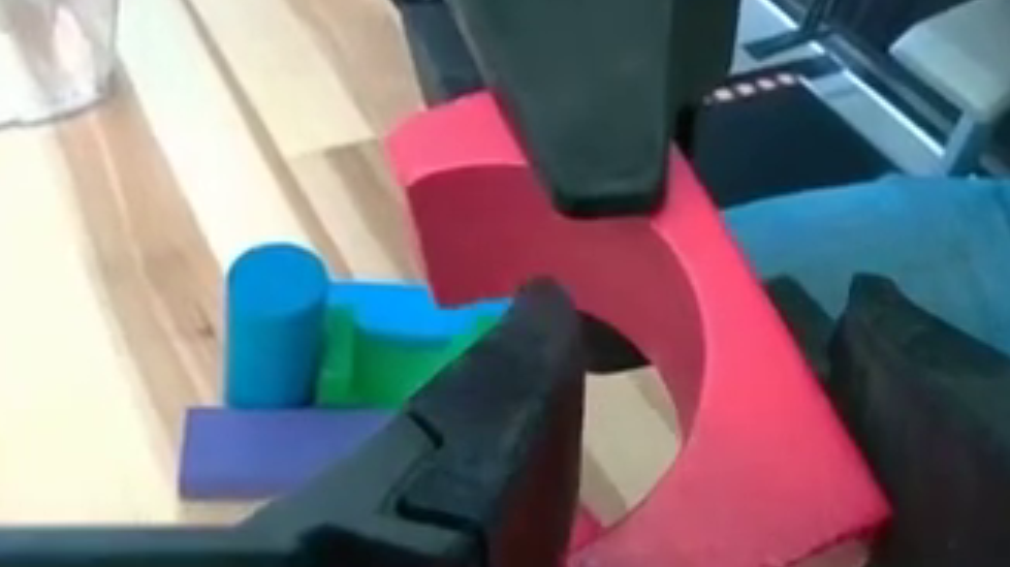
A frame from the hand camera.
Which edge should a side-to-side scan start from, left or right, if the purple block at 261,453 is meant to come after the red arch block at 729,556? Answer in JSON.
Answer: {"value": "right"}
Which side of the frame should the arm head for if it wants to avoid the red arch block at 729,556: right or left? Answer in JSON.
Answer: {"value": "left"}
